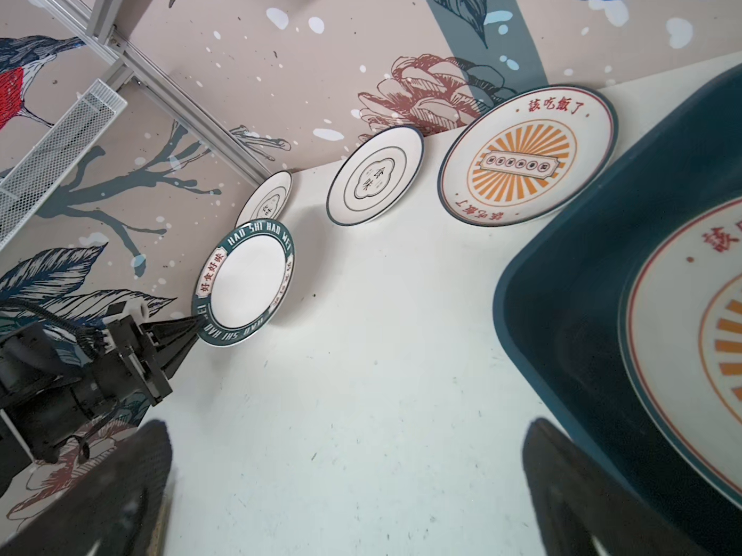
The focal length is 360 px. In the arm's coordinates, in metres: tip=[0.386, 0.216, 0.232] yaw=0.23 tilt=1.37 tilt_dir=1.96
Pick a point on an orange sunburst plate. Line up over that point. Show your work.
Orange sunburst plate: at (526, 161)
Spot straight below the gripper: below the picture
Gap right in the picture ≈ 0.092 m
Gap up in the picture ≈ 0.292 m
Picture right, in the arm's axes = (cos(yaw), sin(yaw)) = (cos(0.23), sin(0.23)) = (0.974, 0.228)
Picture up, in the arm's axes = (-sin(yaw), cos(yaw)) = (-0.228, 0.974)
Move = gap right × picture right + gap up × picture up = 0.092 × (0.974, 0.228) + 0.292 × (-0.228, 0.974) = (0.023, 0.305) m
Goal = tip + move = (0.386, 0.216) + (0.023, 0.305) = (0.409, 0.521) m
Distance to move = √(0.023² + 0.305²) = 0.306 m
Already lined up (within 0.02 m)? 0.306 ≥ 0.02, so no
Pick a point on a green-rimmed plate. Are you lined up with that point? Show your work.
Green-rimmed plate: at (247, 293)
Spot straight below the gripper: below the picture
Gap right in the picture ≈ -0.296 m
Gap up in the picture ≈ 0.296 m
Picture right, in the arm's axes = (cos(yaw), sin(yaw)) = (cos(0.23), sin(0.23)) = (0.974, 0.228)
Picture up, in the arm's axes = (-sin(yaw), cos(yaw)) = (-0.228, 0.974)
Move = gap right × picture right + gap up × picture up = -0.296 × (0.974, 0.228) + 0.296 × (-0.228, 0.974) = (-0.356, 0.221) m
Goal = tip + move = (0.386, 0.216) + (-0.356, 0.221) = (0.030, 0.437) m
Distance to move = √((-0.356)² + 0.221²) = 0.419 m
Lined up (within 0.02 m)? 0.419 ≥ 0.02, so no
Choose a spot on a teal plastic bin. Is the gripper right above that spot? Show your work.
Teal plastic bin: at (557, 277)
Spot straight below the gripper: below the picture
Gap right in the picture ≈ 0.063 m
Gap up in the picture ≈ 0.134 m
Picture right, in the arm's axes = (cos(yaw), sin(yaw)) = (cos(0.23), sin(0.23)) = (0.974, 0.228)
Picture up, in the arm's axes = (-sin(yaw), cos(yaw)) = (-0.228, 0.974)
Move = gap right × picture right + gap up × picture up = 0.063 × (0.974, 0.228) + 0.134 × (-0.228, 0.974) = (0.031, 0.145) m
Goal = tip + move = (0.386, 0.216) + (0.031, 0.145) = (0.417, 0.361) m
Distance to move = √(0.031² + 0.145²) = 0.148 m
Lined up (within 0.02 m)? 0.148 ≥ 0.02, so no
